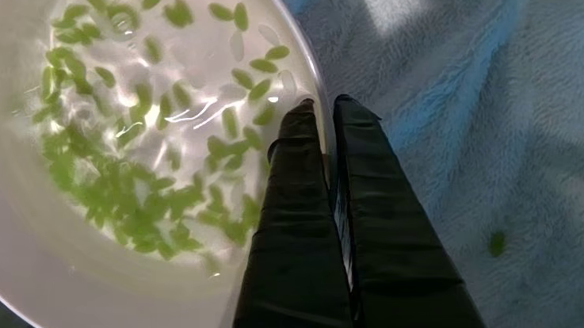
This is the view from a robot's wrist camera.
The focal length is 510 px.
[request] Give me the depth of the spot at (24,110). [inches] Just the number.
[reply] 6.1
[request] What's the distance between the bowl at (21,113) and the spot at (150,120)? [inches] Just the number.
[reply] 1.7
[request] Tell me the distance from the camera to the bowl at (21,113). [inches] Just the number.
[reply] 6.1
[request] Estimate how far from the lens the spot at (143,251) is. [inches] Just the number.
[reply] 6.3
